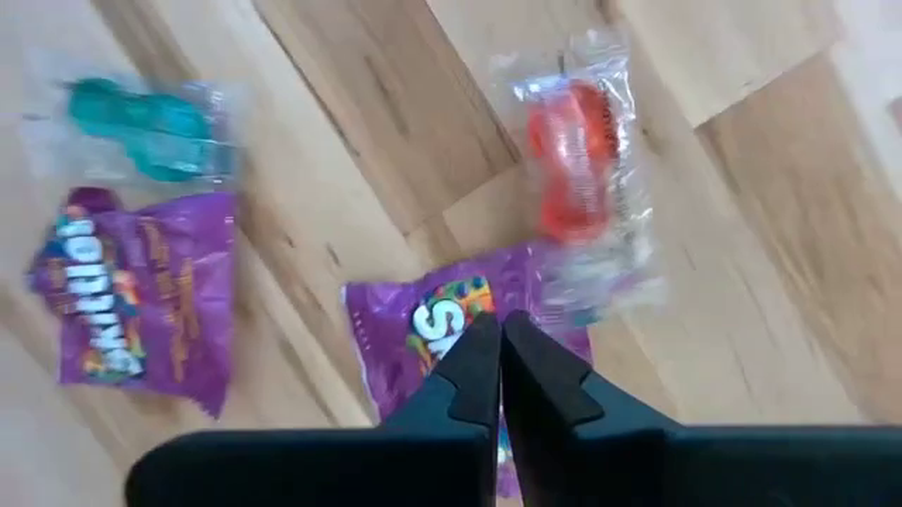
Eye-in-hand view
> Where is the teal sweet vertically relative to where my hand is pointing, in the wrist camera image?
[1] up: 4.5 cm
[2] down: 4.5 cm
1
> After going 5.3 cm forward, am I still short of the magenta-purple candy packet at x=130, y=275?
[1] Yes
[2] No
2
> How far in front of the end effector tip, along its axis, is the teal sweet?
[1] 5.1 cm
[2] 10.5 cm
1
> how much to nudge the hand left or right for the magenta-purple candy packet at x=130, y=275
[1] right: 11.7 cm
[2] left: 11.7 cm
2
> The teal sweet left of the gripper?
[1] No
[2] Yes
2
